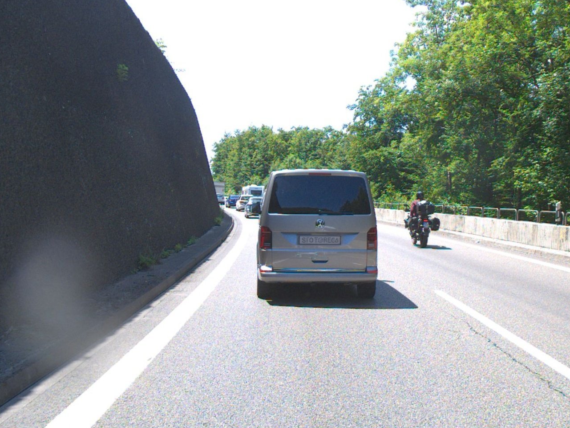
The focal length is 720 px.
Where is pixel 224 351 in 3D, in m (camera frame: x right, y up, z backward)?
(-0.61, -1.32, -7.34)

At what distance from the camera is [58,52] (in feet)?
38.8

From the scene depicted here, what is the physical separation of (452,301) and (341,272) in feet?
7.08

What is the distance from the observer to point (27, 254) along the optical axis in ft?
27.5

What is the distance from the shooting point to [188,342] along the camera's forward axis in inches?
303

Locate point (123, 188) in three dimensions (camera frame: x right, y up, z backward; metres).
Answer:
(-3.10, 0.47, -13.98)

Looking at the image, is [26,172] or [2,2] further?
[2,2]

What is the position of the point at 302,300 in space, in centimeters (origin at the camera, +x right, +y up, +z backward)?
(27, -127, -1104)

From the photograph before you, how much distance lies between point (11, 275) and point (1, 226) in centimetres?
53

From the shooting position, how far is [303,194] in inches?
406

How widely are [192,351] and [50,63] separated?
583 cm

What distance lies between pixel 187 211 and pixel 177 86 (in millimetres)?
10548

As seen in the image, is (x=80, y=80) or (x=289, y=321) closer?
(x=289, y=321)

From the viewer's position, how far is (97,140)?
12847mm

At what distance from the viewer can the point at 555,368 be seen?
6.66m

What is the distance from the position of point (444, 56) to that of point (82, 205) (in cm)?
3389

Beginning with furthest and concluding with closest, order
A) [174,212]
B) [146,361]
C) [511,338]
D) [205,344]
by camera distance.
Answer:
1. [174,212]
2. [511,338]
3. [205,344]
4. [146,361]

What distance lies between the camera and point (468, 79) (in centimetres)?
4095

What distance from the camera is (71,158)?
1106 cm

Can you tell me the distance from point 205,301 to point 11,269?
11.6 ft

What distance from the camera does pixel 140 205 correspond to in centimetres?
1524

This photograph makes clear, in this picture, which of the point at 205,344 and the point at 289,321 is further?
the point at 289,321

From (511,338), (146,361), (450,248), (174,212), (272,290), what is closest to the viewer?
(146,361)
